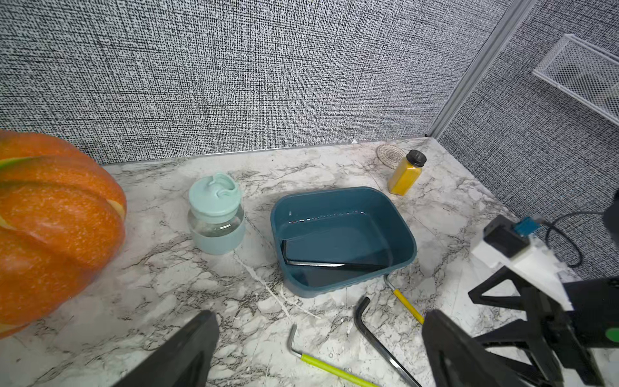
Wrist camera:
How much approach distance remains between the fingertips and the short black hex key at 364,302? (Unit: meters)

around 0.177 m

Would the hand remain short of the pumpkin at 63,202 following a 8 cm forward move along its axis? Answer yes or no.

yes

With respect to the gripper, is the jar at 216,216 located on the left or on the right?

left

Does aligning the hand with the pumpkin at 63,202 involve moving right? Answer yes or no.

no

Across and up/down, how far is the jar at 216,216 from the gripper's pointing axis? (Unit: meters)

left 0.131 m; down 0.063 m

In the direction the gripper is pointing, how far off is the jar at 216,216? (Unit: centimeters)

around 18.1 cm

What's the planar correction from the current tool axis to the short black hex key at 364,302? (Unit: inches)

right 3.1 in; down 8.4 in

